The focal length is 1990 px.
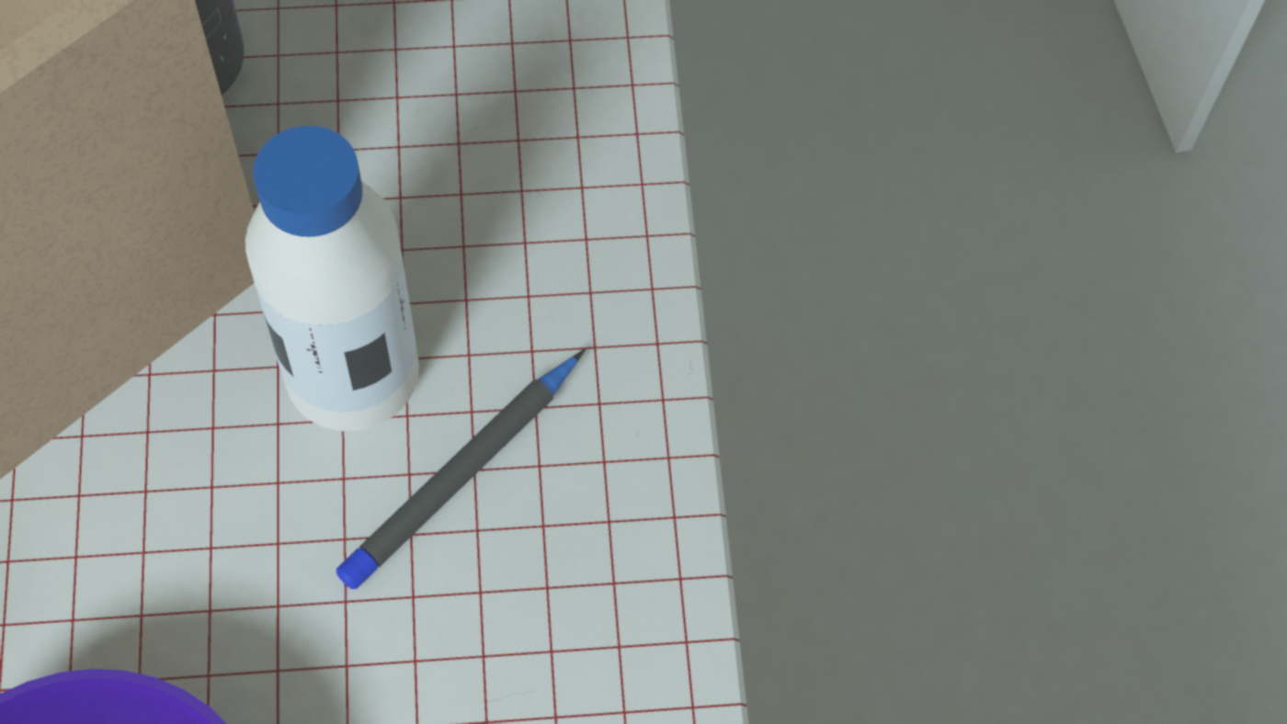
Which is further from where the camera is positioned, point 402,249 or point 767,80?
point 767,80

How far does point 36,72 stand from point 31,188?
0.148ft

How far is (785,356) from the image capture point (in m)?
1.632

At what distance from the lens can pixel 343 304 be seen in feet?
1.963

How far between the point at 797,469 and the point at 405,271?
91.4cm

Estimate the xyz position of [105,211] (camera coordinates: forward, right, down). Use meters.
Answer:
(0.603, -0.163, -0.045)

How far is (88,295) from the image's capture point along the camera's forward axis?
0.627m

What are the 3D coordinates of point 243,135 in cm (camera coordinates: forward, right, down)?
(72.8, -14.6, -8.3)

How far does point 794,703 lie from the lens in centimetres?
149.8

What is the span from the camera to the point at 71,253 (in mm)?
605

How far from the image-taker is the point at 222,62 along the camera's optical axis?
0.717 m

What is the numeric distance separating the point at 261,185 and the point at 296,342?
0.226 feet

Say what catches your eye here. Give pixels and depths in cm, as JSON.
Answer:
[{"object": "bottle", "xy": [331, 282], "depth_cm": 59.1}]

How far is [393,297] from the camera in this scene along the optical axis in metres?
0.619

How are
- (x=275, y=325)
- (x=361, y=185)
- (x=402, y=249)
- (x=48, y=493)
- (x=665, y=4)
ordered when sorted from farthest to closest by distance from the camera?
1. (x=665, y=4)
2. (x=402, y=249)
3. (x=48, y=493)
4. (x=275, y=325)
5. (x=361, y=185)

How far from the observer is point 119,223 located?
0.613 meters

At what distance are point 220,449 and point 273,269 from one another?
0.102 m

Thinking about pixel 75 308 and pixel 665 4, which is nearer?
pixel 75 308
